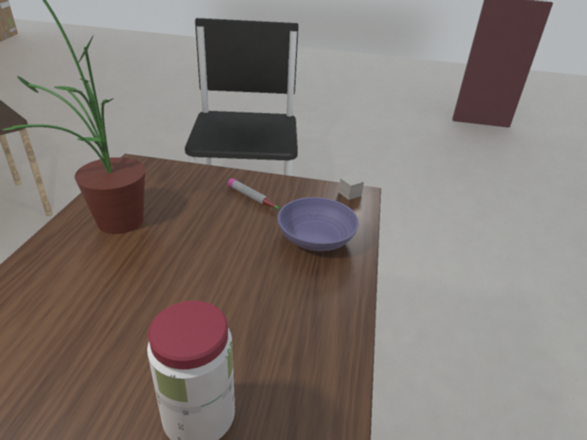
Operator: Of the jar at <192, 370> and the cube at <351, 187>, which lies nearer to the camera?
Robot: The jar is in front.
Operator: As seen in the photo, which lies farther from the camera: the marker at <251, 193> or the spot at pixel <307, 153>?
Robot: The spot at pixel <307, 153> sits farther back.
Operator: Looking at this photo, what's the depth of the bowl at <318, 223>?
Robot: 72.6 centimetres, roughly.
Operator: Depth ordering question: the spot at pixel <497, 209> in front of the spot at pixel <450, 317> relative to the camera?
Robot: No.
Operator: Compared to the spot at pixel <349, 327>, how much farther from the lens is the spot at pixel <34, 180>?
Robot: The spot at pixel <34, 180> is farther by 178.2 centimetres.
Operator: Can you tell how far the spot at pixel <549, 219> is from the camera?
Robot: I'd estimate 228.1 centimetres.
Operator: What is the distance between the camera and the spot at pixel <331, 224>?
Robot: Estimated at 72.1 centimetres.
